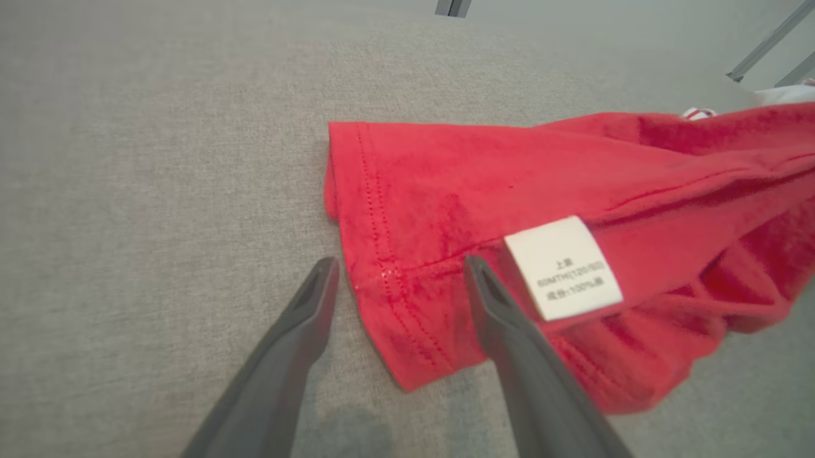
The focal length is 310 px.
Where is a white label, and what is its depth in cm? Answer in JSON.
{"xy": [558, 256], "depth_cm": 10.4}
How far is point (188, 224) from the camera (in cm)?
12.1
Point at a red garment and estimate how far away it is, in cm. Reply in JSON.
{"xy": [689, 191], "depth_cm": 12.1}
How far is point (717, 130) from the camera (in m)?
0.165
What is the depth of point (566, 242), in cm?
10.5
